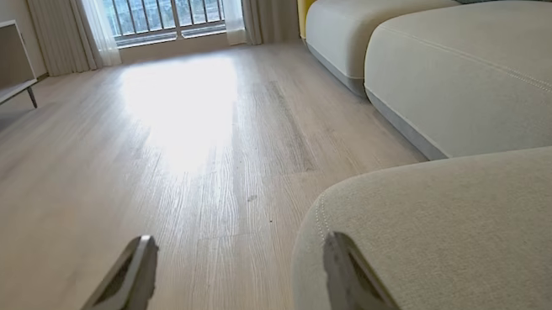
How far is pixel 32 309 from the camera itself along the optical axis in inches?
31.93

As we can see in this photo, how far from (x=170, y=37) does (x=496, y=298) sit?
3468mm

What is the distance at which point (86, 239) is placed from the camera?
1.037m

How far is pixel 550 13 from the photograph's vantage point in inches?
41.48

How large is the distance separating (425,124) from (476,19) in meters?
0.303

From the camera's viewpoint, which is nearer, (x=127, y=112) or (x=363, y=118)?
(x=363, y=118)

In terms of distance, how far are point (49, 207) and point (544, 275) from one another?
128.7cm

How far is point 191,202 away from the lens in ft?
3.804

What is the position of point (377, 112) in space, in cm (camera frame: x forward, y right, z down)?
(161.9, 37.5, -15.3)

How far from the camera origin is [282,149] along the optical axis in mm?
1424

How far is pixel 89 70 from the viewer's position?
127.82 inches

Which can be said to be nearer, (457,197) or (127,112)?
(457,197)

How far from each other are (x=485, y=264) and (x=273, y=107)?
156.8 cm

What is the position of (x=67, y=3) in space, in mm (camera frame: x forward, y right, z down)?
(3046, -1554, -1133)

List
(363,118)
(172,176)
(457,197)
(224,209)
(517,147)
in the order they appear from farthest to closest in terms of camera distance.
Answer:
(363,118) > (172,176) > (224,209) > (517,147) > (457,197)

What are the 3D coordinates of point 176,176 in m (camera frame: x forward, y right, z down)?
(1.316, -0.319, 0.072)

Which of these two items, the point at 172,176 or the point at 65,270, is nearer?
the point at 65,270

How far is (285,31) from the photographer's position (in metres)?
3.413

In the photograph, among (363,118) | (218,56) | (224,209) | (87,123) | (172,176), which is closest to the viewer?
(224,209)

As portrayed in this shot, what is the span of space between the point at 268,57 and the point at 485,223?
2.546 metres

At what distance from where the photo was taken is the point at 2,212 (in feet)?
4.012

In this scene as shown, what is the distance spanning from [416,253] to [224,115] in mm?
1562

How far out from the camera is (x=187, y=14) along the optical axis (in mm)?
3428
